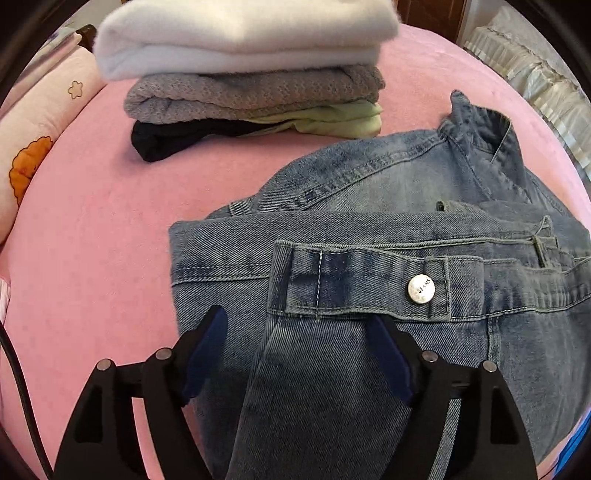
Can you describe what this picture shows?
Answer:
Two black gripper jaws reach over folded denim clothing on a pink bed, with a small stack of other folded clothes behind it.
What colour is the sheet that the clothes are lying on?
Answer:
Pink
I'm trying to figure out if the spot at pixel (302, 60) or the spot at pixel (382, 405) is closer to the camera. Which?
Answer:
spot at pixel (382, 405)
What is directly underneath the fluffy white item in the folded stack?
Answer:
A grey knitted item
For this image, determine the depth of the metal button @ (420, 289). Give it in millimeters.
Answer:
100
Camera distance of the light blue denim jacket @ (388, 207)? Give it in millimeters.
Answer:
133
